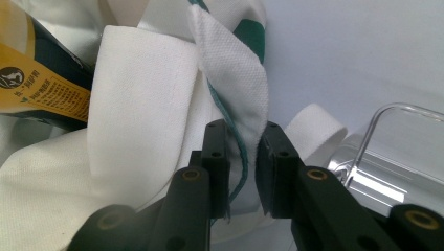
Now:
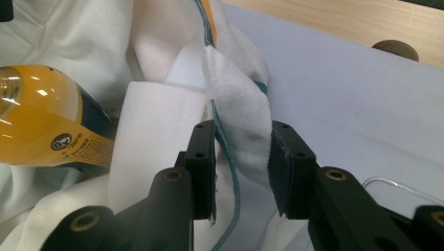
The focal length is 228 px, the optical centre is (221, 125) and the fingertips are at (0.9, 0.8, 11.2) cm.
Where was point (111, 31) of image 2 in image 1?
out of view
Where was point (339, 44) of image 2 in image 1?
out of view
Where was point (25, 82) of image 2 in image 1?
out of view
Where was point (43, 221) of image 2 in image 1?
[18, 176]
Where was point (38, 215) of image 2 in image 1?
[11, 170]
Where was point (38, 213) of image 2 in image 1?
[11, 168]
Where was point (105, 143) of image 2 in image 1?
[75, 90]
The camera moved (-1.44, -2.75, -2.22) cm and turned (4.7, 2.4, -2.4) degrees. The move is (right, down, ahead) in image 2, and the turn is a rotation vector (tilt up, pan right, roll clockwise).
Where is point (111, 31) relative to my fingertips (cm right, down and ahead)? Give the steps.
Match in image 1: out of view, so can't triangulate
Depth by eye: about 18.5 cm
Right of the camera = (x - centre x) * depth / focal length = (111 - 221) * 18.5 / 228 = -8.9 cm
Down from the camera = (y - centre y) * depth / focal length = (31 - 125) * 18.5 / 228 = -7.6 cm
Offset = (right, down, depth) - fingertips = (-8.9, -7.6, 18.5) - (0.9, 0.8, 11.2) = (-9.8, -8.4, 7.3) cm
Is that point where the fingertips would close? no
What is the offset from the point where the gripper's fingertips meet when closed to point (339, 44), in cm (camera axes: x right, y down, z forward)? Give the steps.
Match in image 1: out of view, so can't triangulate
Depth by eye: about 25.0 cm
Right of the camera: about 13.1 cm
Down from the camera: about -9.0 cm
Offset = (right, down, depth) - fingertips = (13.1, -9.0, 25.0) - (0.9, 0.8, 11.2) = (12.2, -9.8, 13.8) cm
Is that point where the fingertips would close? no
